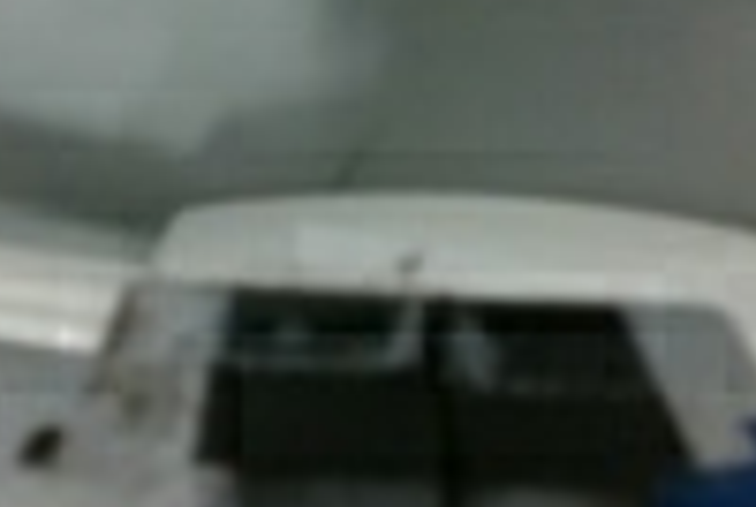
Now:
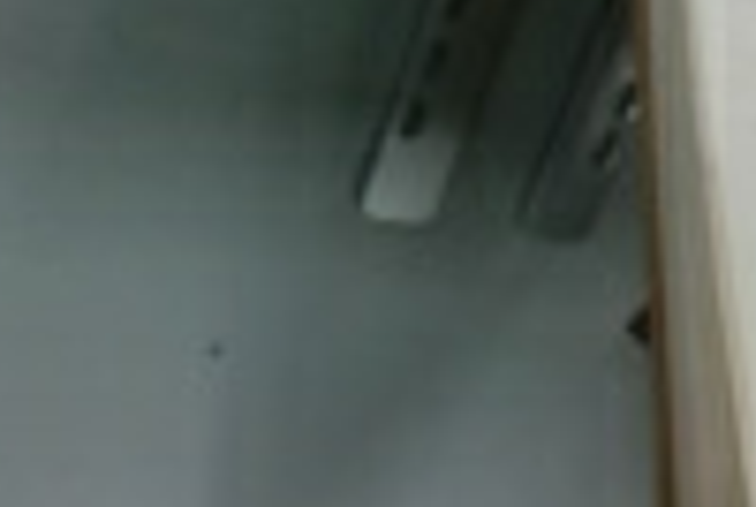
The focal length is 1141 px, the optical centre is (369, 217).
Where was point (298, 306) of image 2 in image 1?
out of view
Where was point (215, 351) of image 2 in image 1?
out of view
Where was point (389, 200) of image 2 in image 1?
out of view
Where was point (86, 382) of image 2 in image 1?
out of view
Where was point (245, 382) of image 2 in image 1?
out of view
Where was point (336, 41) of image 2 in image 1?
out of view
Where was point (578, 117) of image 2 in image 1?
out of view
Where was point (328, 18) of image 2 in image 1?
out of view
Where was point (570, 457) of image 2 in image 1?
out of view
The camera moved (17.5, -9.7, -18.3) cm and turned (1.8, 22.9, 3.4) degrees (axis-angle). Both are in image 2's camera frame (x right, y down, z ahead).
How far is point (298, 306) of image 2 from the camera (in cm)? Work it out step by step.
Same point in image 1: out of view, so can't triangulate
Depth by eye ≈ 30.1 cm
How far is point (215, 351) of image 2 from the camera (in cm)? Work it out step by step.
Same point in image 1: out of view, so can't triangulate
Depth by eye ≈ 29.8 cm
